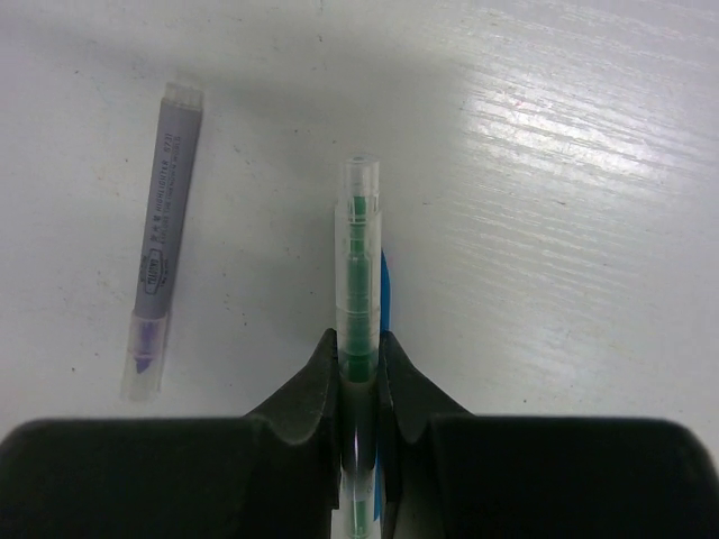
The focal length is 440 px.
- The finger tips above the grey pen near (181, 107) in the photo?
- No.
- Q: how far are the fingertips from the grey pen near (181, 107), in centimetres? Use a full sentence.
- The gap between the jaw tips and the grey pen is about 9.5 centimetres.
